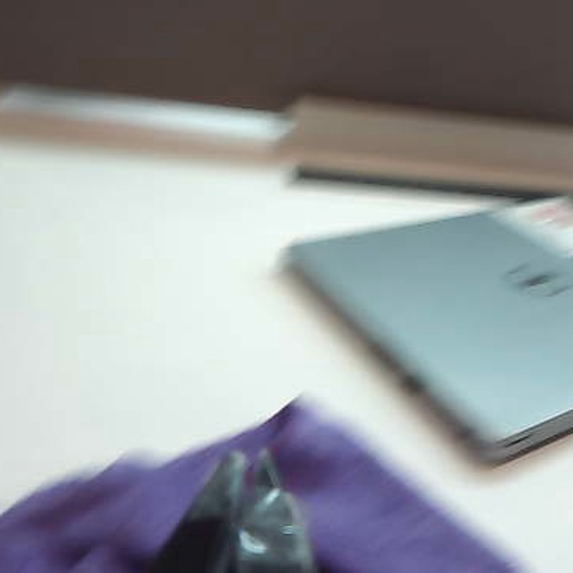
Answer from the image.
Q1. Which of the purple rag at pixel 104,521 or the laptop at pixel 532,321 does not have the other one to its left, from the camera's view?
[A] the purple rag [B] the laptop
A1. A

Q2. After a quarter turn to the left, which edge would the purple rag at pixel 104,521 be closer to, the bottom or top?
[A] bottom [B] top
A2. A

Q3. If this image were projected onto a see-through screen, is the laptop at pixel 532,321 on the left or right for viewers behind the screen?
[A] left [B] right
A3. A

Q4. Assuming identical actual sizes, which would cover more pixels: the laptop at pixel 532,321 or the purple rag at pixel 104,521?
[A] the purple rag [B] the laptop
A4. A

